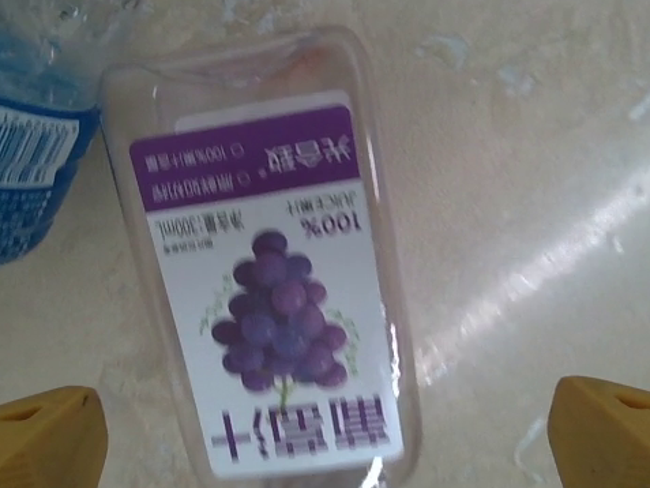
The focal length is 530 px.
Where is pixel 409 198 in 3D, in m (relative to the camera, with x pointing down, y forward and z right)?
(-0.014, 0.164, 0.026)

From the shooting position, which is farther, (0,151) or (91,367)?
(91,367)

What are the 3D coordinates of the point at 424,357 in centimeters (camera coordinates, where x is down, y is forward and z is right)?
(3.8, 18.1, 3.3)

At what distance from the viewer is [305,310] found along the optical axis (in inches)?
5.21

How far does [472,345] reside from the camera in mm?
179

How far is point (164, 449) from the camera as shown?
19.8 centimetres

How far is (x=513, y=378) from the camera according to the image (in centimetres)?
18.2

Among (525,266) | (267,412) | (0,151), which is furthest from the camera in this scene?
(525,266)

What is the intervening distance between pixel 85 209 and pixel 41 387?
0.071 m

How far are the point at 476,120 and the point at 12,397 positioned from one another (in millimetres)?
187

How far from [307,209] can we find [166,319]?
4.7cm

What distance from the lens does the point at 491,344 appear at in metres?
0.178

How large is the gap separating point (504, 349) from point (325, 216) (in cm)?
9.1

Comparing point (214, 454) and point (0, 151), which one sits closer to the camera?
point (0, 151)

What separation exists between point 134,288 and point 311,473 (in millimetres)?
82

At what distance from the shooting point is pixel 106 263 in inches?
6.89

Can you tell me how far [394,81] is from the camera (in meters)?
0.154

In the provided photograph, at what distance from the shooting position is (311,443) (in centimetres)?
14.2

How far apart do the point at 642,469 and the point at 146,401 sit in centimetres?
16.2

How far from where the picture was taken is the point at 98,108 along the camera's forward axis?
13.1 centimetres

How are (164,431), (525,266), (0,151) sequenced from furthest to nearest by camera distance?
(164,431) → (525,266) → (0,151)

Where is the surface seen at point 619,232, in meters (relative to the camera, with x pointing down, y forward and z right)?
(-0.004, 0.165, 0.091)

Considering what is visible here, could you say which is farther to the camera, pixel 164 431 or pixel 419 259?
pixel 164 431
